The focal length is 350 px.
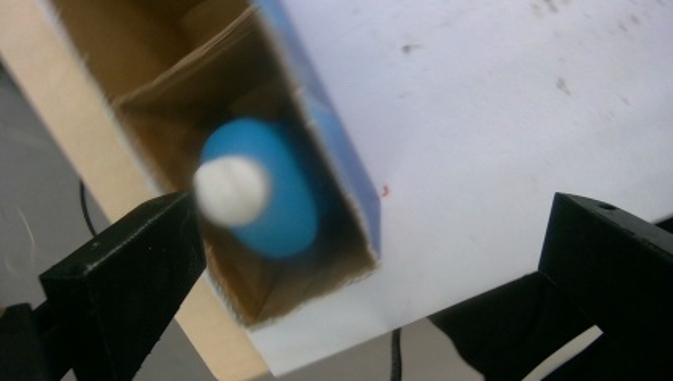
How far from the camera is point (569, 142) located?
1.052ft

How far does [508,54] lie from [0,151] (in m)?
1.48

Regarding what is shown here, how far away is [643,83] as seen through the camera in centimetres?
30.4

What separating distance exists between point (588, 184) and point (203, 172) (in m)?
0.35

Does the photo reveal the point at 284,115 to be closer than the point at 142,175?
Yes

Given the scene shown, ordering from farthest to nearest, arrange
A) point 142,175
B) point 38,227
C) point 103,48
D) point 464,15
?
point 38,227, point 142,175, point 464,15, point 103,48

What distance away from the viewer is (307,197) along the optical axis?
0.629 feet

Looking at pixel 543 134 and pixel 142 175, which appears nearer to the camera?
pixel 543 134

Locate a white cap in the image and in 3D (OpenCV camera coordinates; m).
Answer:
(229, 188), at (-0.048, -0.001, 0.154)

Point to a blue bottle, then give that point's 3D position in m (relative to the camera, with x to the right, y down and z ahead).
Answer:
(275, 199), at (-0.031, 0.004, 0.173)

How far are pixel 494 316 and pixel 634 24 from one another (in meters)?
0.35

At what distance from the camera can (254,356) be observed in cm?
41.8

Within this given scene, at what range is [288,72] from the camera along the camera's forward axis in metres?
0.17

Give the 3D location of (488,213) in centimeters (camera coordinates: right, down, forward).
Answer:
(15.0, 2.2, 34.2)

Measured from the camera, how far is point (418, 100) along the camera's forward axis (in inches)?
12.83

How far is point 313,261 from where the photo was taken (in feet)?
0.83

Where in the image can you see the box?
[349, 181]

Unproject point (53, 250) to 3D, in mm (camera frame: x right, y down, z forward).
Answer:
(-972, 202, 1170)

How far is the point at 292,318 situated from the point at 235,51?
293 mm

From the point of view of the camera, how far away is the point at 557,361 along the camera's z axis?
434 millimetres
